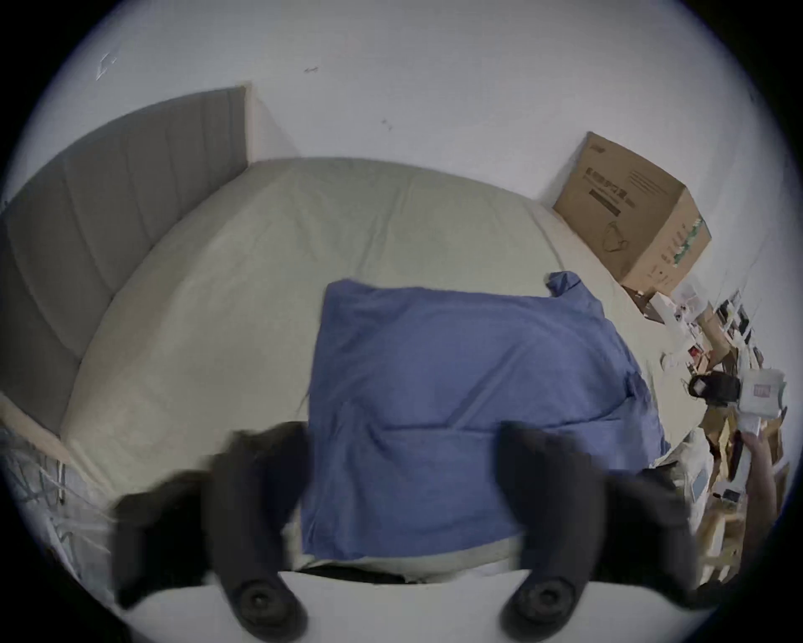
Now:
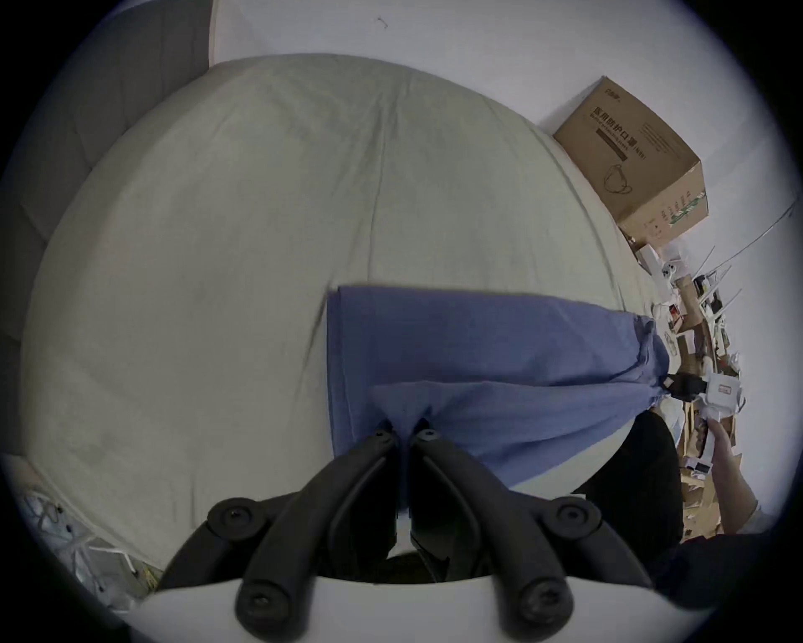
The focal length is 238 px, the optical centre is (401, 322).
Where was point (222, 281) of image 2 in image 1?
[255, 364]
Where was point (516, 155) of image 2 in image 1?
[498, 245]
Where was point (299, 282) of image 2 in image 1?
[300, 370]
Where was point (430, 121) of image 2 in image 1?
[417, 230]
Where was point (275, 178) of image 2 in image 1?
[292, 296]
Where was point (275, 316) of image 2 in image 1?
[284, 389]
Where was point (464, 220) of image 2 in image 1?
[424, 323]
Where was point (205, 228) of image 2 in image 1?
[246, 328]
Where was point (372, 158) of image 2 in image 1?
[360, 277]
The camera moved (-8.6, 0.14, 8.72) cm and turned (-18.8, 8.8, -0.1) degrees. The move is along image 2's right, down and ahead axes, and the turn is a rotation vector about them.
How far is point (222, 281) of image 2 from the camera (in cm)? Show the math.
Match in image 1: (255, 364)
Lens distortion: too large to triangulate
Depth by eye ~ 14.0 cm
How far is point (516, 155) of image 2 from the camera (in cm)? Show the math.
Match in image 1: (498, 245)
Lens distortion: too large to triangulate
Depth by eye ~ 39.3 cm
